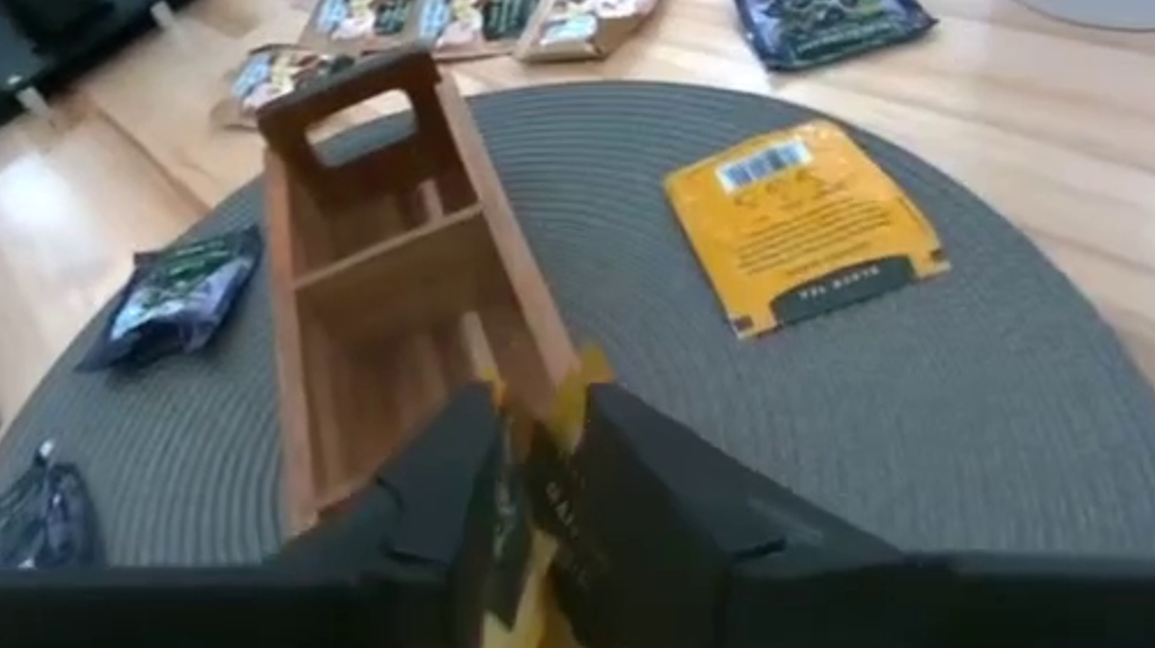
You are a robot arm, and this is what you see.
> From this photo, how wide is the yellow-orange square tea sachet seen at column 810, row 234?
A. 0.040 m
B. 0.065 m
B
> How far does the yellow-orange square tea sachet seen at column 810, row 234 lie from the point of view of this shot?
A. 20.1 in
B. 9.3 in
B
